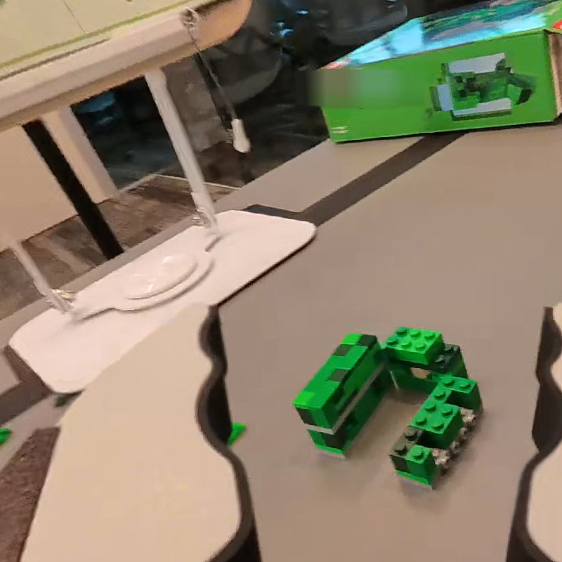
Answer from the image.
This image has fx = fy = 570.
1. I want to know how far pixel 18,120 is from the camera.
roughly 40.0cm
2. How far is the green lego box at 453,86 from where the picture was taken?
roughly 52.8cm
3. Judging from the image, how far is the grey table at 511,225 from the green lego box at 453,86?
roughly 21.9cm
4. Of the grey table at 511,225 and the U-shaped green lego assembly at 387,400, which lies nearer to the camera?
the U-shaped green lego assembly
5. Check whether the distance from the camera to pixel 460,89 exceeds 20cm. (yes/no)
yes
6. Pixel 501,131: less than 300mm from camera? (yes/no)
no
